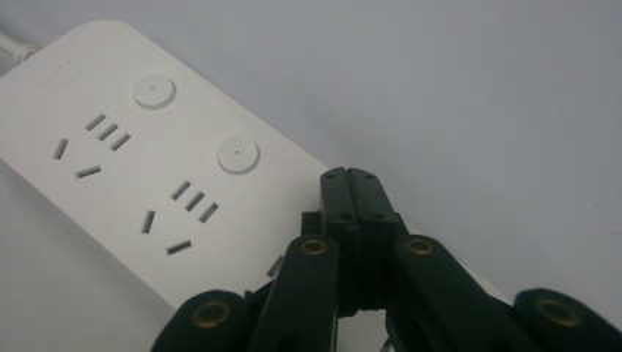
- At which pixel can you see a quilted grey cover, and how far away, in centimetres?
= not in view
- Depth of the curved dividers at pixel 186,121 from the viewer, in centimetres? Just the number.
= no curved dividers in view
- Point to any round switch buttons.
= 238,154
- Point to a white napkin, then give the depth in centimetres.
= can't see any white napkin
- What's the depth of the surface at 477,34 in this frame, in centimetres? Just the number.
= 19
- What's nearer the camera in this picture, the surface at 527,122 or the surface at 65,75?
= surface at 65,75
